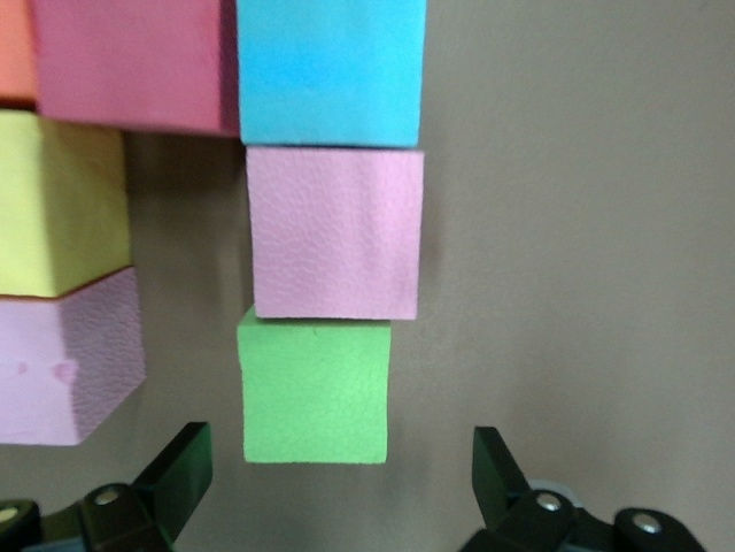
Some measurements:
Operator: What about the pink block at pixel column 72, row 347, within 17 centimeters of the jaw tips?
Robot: Yes
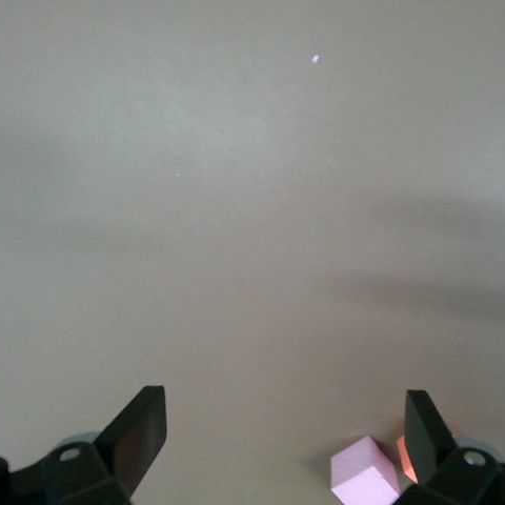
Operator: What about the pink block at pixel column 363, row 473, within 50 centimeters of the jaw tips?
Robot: Yes
